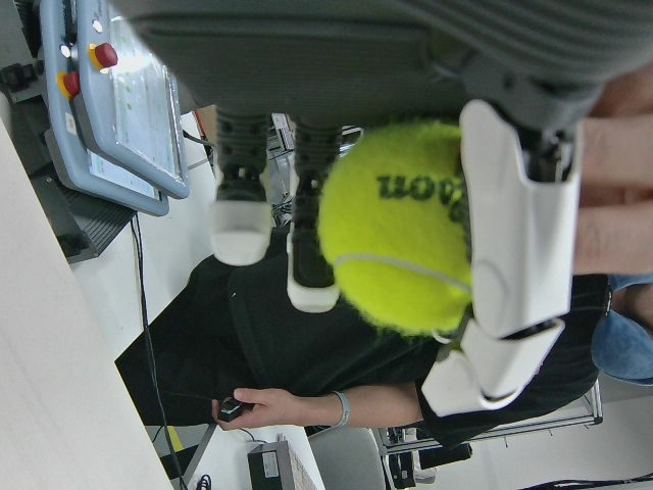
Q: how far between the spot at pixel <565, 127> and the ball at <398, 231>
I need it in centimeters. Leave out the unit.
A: 5.1
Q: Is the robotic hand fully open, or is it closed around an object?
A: The robotic hand is closed around an object.
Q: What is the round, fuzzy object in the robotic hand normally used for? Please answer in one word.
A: Tennis
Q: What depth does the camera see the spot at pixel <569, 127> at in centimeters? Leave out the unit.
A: 8.5
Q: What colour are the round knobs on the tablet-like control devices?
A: The round knobs are red.
